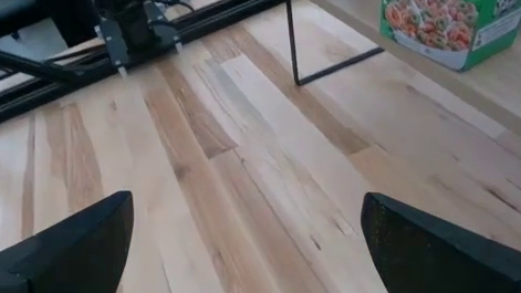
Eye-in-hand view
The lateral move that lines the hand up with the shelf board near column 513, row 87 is 16.3 cm right.
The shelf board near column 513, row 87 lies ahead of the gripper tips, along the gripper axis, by 11.1 cm.
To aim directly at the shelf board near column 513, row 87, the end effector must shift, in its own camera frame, up.
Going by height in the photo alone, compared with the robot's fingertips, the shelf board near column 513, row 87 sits higher.
